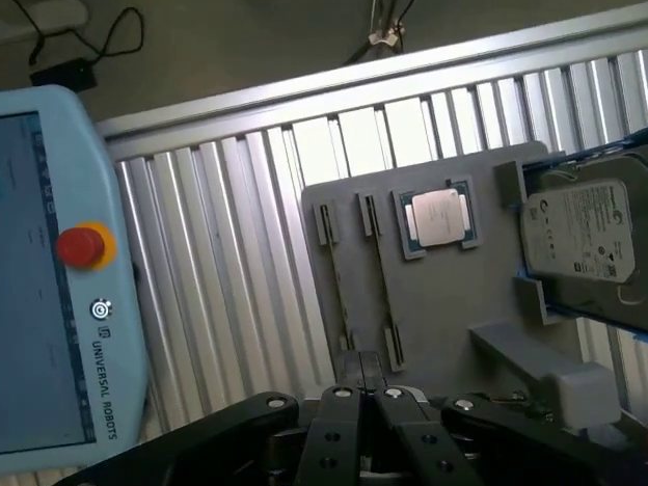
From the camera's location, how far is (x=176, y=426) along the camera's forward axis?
1.165 ft

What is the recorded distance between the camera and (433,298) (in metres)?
0.34

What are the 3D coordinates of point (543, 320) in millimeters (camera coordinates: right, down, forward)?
(165, 58, 304)

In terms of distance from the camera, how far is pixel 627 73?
347 mm

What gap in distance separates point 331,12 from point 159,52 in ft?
1.71

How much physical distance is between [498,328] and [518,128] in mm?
170

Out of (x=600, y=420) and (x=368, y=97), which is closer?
(x=600, y=420)

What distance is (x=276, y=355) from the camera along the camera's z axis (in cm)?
35.3

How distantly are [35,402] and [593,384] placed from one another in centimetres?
38.7

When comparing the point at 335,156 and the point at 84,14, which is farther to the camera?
the point at 84,14

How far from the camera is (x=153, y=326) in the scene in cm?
35.5

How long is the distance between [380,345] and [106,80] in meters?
1.25

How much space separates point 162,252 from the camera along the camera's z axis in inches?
13.93

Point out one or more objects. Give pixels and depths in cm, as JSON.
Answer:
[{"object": "teach pendant", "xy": [54, 286], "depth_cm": 31.4}, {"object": "slatted table", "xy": [241, 254], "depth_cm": 35.4}, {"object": "fixture", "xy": [459, 296], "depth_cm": 34.2}]

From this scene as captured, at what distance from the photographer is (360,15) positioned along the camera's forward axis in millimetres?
1189

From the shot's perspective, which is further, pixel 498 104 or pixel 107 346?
pixel 498 104

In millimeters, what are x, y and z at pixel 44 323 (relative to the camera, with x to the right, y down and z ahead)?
(-219, 63, 316)

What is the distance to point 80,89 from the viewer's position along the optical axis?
3.958ft
